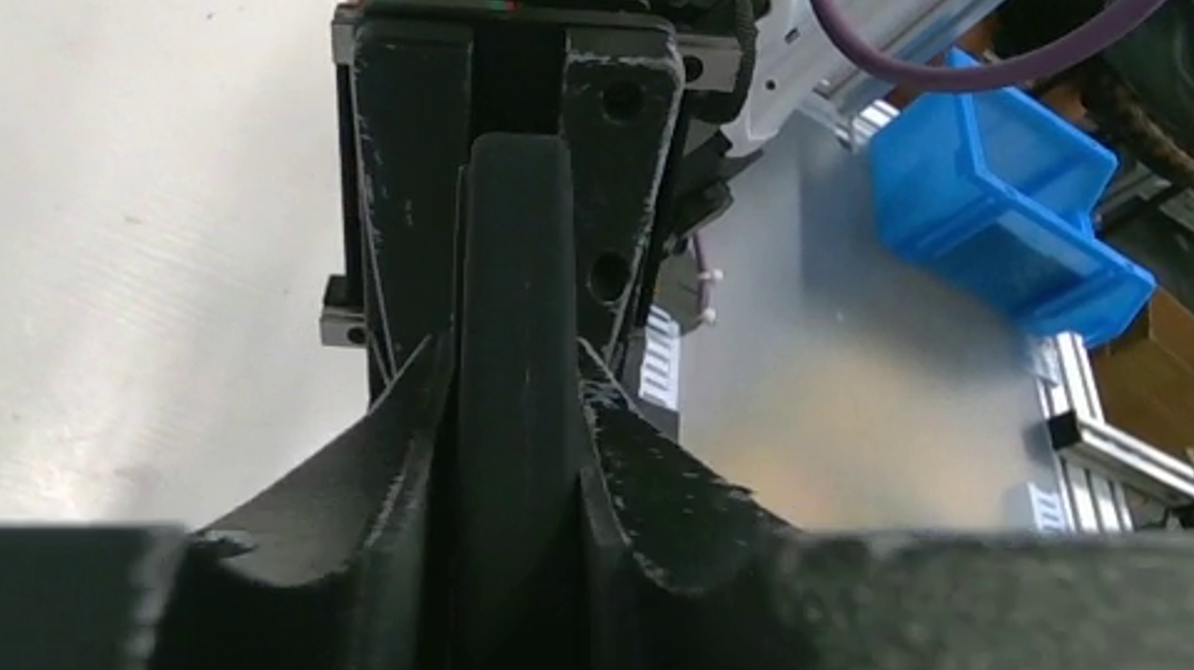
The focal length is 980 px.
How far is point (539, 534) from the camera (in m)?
0.091
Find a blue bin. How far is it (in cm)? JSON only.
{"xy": [1003, 205], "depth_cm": 76.0}
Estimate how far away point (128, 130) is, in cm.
51.7
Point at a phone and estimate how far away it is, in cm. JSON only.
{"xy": [517, 255], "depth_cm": 11.0}
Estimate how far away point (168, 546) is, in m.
0.036
